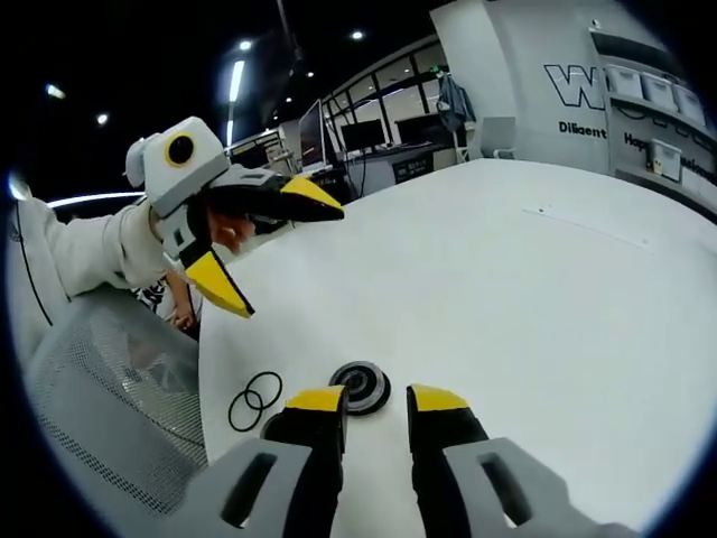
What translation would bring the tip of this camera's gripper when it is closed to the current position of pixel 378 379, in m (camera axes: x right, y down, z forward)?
(0.003, 0.012, 0.030)

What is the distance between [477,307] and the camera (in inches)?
8.32

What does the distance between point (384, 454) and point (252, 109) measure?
17.094 feet

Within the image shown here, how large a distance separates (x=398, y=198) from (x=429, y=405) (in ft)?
1.872

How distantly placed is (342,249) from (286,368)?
243 mm

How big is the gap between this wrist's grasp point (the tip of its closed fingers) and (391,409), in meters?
0.045

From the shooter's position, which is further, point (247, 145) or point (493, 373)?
point (247, 145)

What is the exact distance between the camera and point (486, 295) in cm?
22.1

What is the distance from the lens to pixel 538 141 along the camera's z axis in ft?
4.726

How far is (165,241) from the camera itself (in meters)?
0.126

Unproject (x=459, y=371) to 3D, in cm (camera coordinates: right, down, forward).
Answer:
(7.0, 7.4, 16.2)

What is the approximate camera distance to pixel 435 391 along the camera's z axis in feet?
0.306

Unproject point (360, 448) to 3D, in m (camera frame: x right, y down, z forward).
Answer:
(-0.005, 0.117, 0.129)

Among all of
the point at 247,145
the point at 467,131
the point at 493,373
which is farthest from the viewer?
the point at 247,145

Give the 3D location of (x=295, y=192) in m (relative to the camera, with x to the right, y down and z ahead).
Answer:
(-0.050, -0.056, 0.149)

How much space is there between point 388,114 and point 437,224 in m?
4.067

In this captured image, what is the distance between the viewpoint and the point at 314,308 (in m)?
0.281

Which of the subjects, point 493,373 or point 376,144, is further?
point 376,144

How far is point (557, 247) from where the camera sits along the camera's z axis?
9.79 inches

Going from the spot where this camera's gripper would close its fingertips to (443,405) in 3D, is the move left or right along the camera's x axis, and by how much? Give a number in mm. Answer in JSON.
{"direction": "right", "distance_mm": 26}

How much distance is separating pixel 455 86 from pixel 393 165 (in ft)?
3.647

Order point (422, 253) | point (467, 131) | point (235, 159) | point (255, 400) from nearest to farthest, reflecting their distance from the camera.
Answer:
1. point (255, 400)
2. point (422, 253)
3. point (467, 131)
4. point (235, 159)

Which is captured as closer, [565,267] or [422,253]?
[565,267]

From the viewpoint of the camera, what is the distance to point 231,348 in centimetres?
25.2

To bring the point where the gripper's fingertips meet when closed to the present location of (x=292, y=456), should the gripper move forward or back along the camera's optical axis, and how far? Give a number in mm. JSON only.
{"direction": "back", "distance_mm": 74}

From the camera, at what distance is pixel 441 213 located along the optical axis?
17.17 inches

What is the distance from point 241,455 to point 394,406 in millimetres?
127
